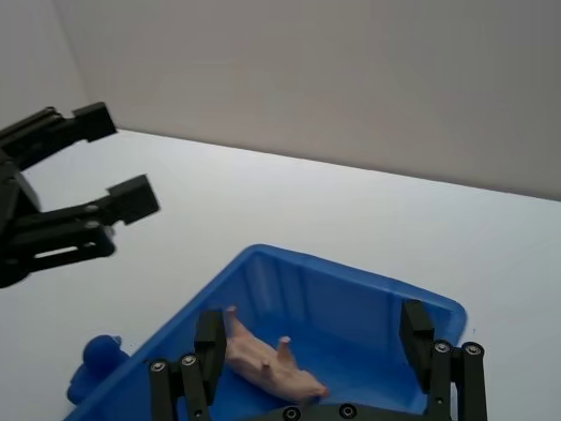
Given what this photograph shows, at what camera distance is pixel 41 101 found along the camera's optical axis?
2.585ft

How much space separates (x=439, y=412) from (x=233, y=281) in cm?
22.4

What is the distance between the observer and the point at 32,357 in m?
0.387

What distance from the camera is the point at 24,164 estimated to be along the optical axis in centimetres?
23.3

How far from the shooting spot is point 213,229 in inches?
20.09

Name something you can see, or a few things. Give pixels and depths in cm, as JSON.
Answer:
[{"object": "pale pink doll", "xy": [271, 363], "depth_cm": 29.3}, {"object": "blue box", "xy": [323, 295], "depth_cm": 32.7}]

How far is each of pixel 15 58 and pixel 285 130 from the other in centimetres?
49.0

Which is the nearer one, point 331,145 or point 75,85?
point 331,145

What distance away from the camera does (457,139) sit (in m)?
0.488

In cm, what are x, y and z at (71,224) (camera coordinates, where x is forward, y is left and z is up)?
(17.9, 8.7, -0.6)

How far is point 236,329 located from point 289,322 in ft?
0.206

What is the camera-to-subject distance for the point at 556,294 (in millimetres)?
345

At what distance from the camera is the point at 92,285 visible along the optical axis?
1.509 ft

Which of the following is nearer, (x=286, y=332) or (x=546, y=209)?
(x=286, y=332)

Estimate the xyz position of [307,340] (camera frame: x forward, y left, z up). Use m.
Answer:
(0.348, -0.023, -0.107)

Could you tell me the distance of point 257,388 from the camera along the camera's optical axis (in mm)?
316

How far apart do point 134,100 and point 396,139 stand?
1.698 ft
